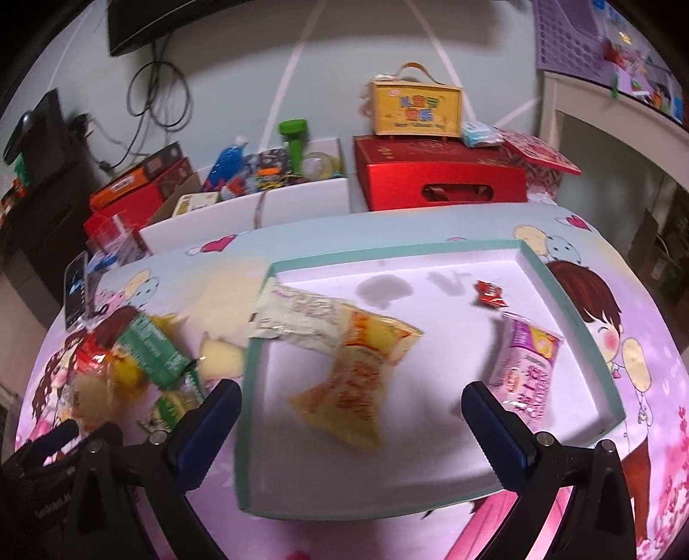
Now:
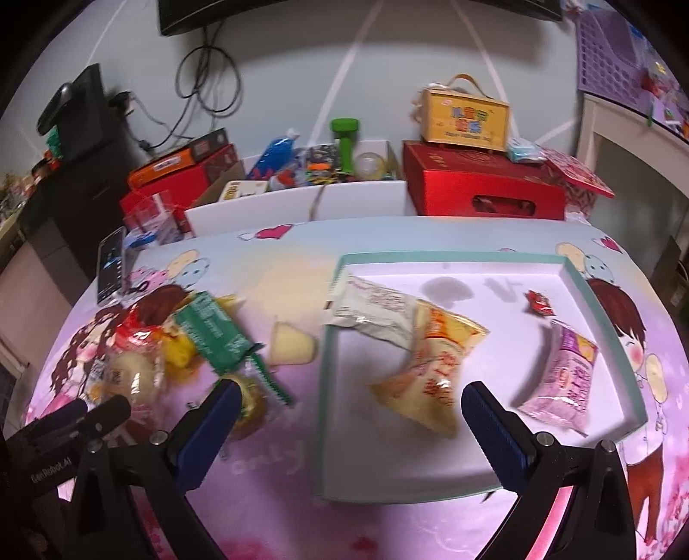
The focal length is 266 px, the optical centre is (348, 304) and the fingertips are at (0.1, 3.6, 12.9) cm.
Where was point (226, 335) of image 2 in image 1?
[164, 354]
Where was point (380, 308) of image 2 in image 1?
[302, 316]
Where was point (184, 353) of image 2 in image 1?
[132, 374]
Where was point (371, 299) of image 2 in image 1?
[295, 307]
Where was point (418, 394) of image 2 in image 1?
[333, 408]
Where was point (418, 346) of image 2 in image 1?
[336, 355]
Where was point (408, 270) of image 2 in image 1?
[341, 272]
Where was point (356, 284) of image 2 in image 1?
[280, 293]
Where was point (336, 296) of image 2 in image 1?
[260, 307]
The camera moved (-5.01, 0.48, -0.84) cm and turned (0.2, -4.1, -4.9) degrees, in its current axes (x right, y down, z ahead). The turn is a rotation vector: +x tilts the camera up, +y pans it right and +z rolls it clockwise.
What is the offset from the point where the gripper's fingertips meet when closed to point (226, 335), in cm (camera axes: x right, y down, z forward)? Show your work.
Match in image 1: (164, 354)
Lens distortion: too large to triangulate
Depth ≈ 21.9 cm
Right of the camera ≈ -10.9 cm
Down from the camera ≈ 2.8 cm
Offset = (right, down, depth) - fingertips = (-10.9, 2.8, 21.9) - (0.1, 3.6, 12.9) = (-11.0, -0.8, 9.0) cm
Between the fingers? no
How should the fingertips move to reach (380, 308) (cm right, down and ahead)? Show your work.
Match in image 1: (302, 316)
Lens distortion: small
Without the rotation = (302, 316) rotated by (-0.2, 4.1, 4.9) degrees = (320, 314)
Shift in x = 320 - 380 = -60 px
Pixels from centre = 320 - 348 = -28 px
Depth = (focal length × move right - pixels from centre × move ahead) / shift = (266 × (-5.01) - (-28) × (-0.84)) / (-60) = (-1332.66 - 23.52) / (-60) = -1356.18 / (-60) = 22.6 cm
Right of the camera = (x - centre x) × depth / focal length = (380 - 348) × 22.6 / 266 = 2.7 cm
Down from the camera = (y - centre y) × depth / focal length = (308 - 304) × 22.6 / 266 = 0.3 cm
Offset = (right, down, depth) - fingertips = (2.7, 0.3, 22.6) - (0.1, 3.6, 12.9) = (2.6, -3.3, 9.7) cm
Between the fingers? no
